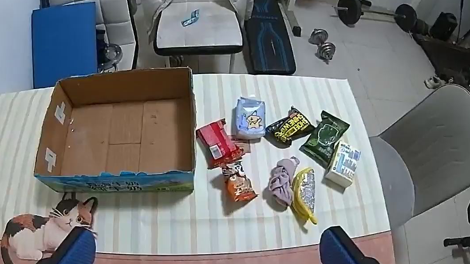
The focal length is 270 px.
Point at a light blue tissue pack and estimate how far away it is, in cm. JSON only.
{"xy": [250, 119], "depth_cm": 64.0}
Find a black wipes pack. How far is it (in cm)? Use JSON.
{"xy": [290, 128], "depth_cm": 63.9}
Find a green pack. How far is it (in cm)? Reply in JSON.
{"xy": [324, 138], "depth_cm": 62.9}
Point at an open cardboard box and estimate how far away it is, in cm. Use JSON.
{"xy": [121, 131], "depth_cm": 63.6}
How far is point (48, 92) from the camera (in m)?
0.699
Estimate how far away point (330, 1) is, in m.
2.146
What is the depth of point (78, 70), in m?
1.008
